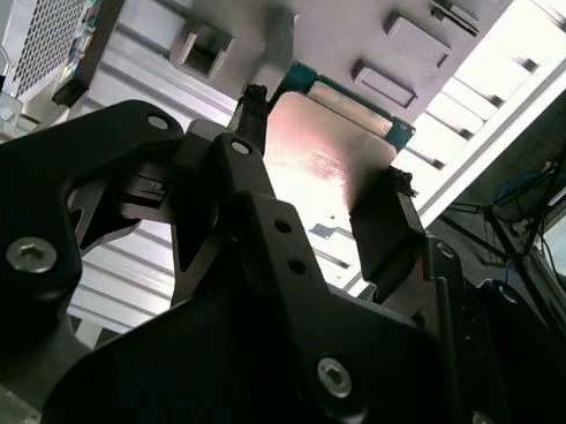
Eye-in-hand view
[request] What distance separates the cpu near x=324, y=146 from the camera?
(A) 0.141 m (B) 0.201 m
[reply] (A) 0.141 m
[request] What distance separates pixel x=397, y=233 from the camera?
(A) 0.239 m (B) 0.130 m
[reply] (B) 0.130 m
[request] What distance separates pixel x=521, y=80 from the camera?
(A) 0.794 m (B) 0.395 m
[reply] (B) 0.395 m
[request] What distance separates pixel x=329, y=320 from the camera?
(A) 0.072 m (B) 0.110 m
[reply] (A) 0.072 m
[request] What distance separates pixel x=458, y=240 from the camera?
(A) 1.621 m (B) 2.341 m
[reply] (A) 1.621 m
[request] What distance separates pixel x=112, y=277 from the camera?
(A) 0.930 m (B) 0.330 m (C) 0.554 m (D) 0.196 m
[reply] (C) 0.554 m
